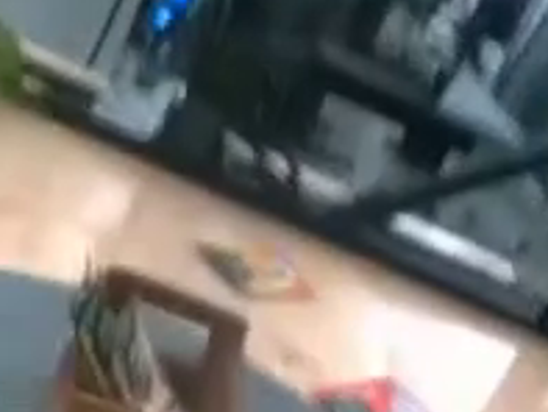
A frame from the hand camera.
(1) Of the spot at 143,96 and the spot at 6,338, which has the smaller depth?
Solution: The spot at 6,338 sits closer.
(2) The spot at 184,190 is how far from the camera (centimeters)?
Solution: The camera is 72.9 centimeters from the spot at 184,190.
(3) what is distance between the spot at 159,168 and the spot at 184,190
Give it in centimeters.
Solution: Around 3.5 centimeters.
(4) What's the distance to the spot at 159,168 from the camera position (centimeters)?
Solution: I'd say 74.9 centimeters.
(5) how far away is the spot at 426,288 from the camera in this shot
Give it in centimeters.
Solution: Around 78.1 centimeters.
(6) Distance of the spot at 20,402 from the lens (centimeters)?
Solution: Around 39.4 centimeters.
